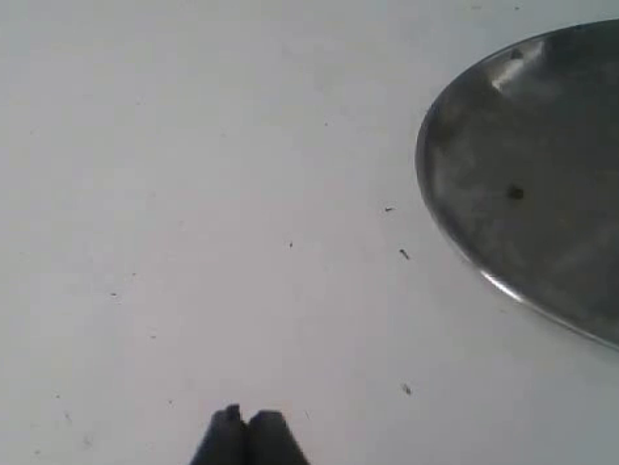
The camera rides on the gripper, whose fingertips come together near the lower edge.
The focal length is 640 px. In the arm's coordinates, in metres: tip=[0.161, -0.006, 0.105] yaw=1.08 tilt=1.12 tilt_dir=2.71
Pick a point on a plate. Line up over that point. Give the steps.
Plate: at (555, 158)
Where the gripper would land: below the image
Gap right in the image ≈ 0.144 m
Gap up in the image ≈ 0.208 m
Image right, in the arm's axes = (cos(yaw), sin(yaw)) = (cos(1.08), sin(1.08)) = (0.471, 0.882)
Image up, in the arm's axes = (-sin(yaw), cos(yaw)) = (-0.882, 0.471)
Move = gap right * image right + gap up * image up = 0.144 * (0.471, 0.882) + 0.208 * (-0.882, 0.471) = (-0.116, 0.225) m
Goal = tip + move = (0.161, -0.006) + (-0.116, 0.225) = (0.045, 0.219) m
Distance to move = sqrt((-0.116)^2 + 0.225^2) = 0.253 m
Lined up before moving (within 0.02 m)? 0.253 >= 0.02, so no
